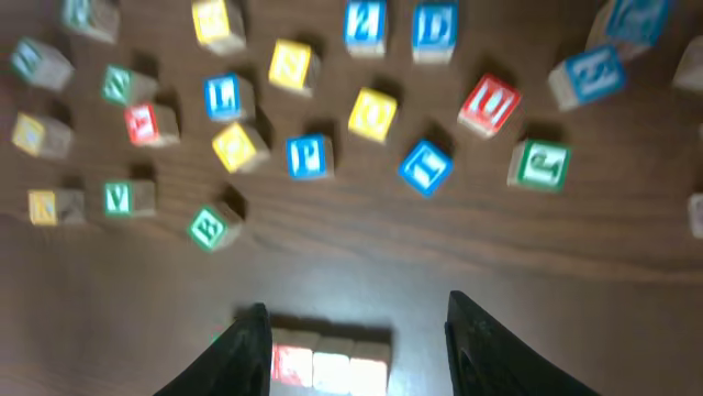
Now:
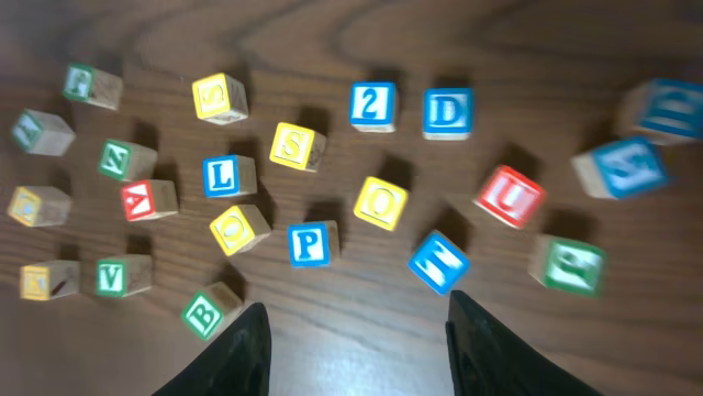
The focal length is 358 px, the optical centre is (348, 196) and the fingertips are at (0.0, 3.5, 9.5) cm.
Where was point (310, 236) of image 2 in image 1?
[308, 148]
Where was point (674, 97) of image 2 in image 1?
[640, 7]
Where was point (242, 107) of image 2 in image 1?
[240, 33]
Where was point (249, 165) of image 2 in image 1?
[248, 90]
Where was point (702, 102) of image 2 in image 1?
[661, 12]
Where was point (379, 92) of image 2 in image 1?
[371, 11]
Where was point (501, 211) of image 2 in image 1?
[482, 118]
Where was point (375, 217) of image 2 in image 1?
[368, 128]
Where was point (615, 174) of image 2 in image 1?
[584, 80]
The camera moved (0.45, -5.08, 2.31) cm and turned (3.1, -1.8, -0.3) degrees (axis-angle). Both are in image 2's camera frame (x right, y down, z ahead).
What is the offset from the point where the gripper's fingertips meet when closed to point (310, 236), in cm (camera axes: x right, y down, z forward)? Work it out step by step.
In image 1: (308, 148)
Lens distortion: small
With the camera's turn undone = (308, 148) rotated by (-3.1, 1.8, 0.3) degrees = (320, 168)
Disparity in y = 168 - 236 = -68 px
Pixels from centre = 168 - 196 = -28 px
Depth = (focal length * move down - pixels from centre * move ahead) / disparity = (358 * (-5.08) - (-28) * 2.31) / (-68) = (-1818.64 - (-64.68)) / (-68) = -1753.96 / (-68) = 25.8 cm
Right of the camera = (x - centre x) * depth / focal length = (310 - 348) * 25.8 / 358 = -2.7 cm
Down from the camera = (y - centre y) * depth / focal length = (236 - 196) * 25.8 / 358 = 2.9 cm
Offset = (right, down, depth) - fingertips = (-2.7, 2.9, 25.8) - (0.0, 3.5, 9.5) = (-2.7, -0.6, 16.3) cm
Between the fingers? no
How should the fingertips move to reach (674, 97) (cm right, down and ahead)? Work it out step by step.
In image 1: (640, 7)
Lens distortion: small
With the camera's turn undone = (640, 7) rotated by (-3.1, 1.8, 0.3) degrees = (652, 28)
Disparity in y = 28 - 97 = -69 px
Pixels from centre = 28 - 196 = -168 px
Depth = (focal length * move down - pixels from centre * move ahead) / disparity = (358 * (-5.08) - (-168) * 2.31) / (-69) = (-1818.64 - (-388.08)) / (-69) = -1430.56 / (-69) = 20.7 cm
Right of the camera ~ 19.2 cm
Down from the camera ~ -5.8 cm
Offset = (right, down, depth) - fingertips = (19.2, -5.8, 20.7) - (0.0, 3.5, 9.5) = (19.2, -9.3, 11.2) cm
Between the fingers? no
